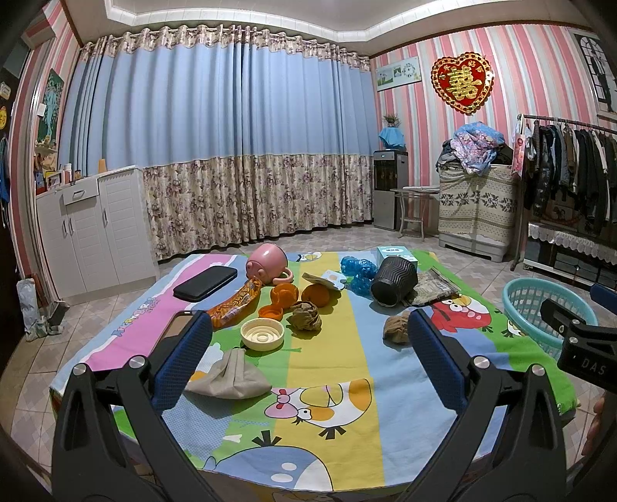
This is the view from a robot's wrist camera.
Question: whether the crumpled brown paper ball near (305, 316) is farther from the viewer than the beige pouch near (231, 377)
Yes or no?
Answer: yes

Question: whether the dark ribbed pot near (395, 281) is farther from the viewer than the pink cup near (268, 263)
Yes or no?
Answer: no

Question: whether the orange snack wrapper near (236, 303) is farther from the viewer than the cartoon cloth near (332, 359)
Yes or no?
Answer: yes

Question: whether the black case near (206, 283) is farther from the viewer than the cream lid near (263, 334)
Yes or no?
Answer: yes

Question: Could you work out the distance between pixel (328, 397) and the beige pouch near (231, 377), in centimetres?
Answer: Around 10 centimetres.

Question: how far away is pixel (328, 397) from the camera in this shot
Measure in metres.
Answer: Looks like 0.20 metres.

